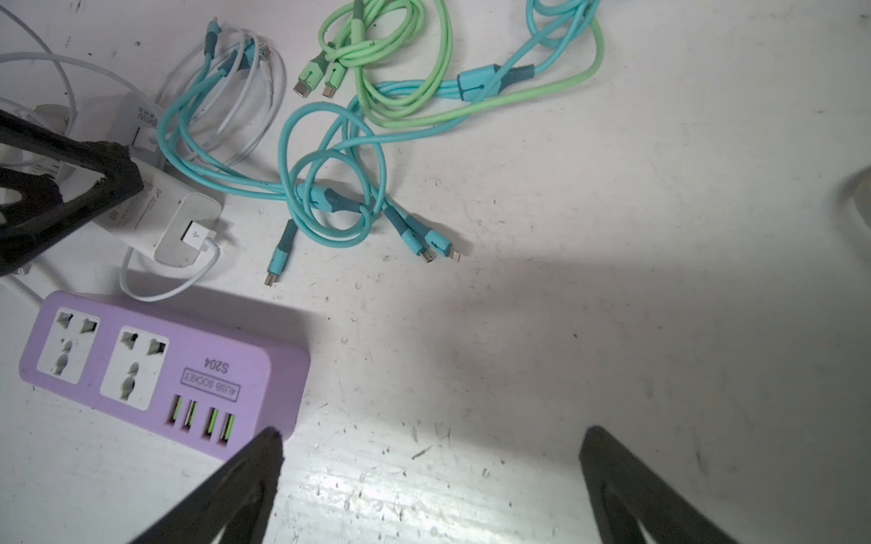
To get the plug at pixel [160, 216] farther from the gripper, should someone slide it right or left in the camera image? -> Left.
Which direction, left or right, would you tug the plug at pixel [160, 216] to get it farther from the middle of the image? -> Left.
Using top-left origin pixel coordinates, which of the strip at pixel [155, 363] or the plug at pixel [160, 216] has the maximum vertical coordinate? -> The strip.
